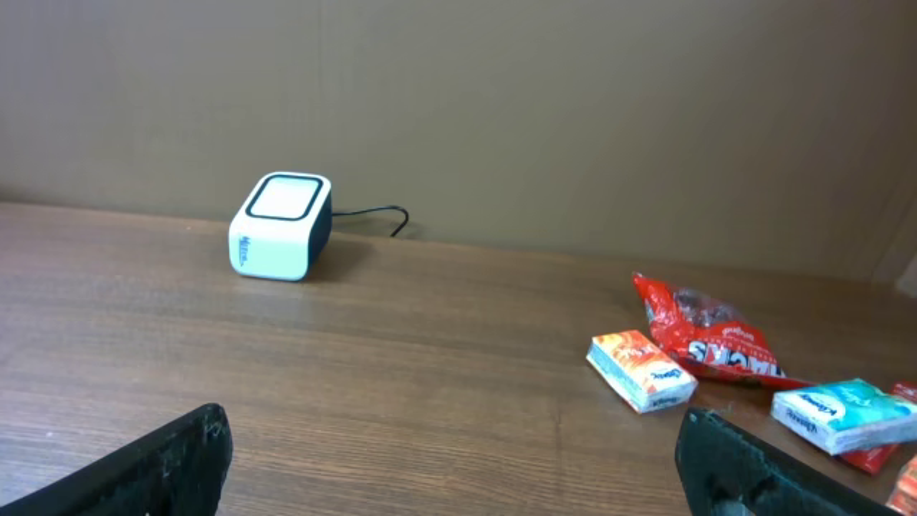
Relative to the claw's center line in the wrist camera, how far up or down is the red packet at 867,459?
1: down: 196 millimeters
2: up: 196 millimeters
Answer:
1
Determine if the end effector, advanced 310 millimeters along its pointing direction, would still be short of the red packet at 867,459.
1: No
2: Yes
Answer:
1
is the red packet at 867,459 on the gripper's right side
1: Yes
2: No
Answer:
1
